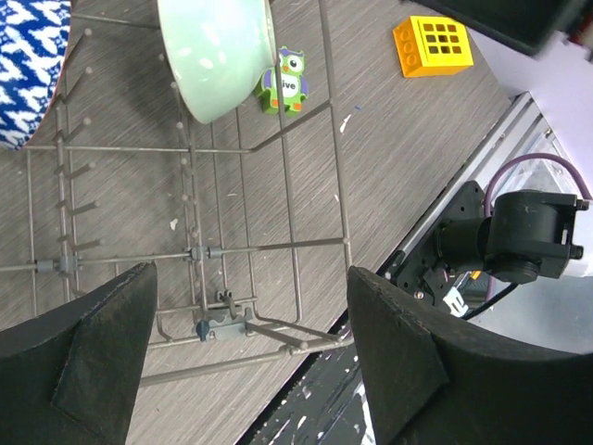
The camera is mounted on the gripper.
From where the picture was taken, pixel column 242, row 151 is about thirty-seven centimetres away.
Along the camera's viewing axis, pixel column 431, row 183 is fifty-three centimetres out.
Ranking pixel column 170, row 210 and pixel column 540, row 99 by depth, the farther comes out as pixel column 540, row 99.
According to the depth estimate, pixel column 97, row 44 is thirty-four centimetres from the camera.
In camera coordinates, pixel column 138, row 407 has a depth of thirty-three centimetres.
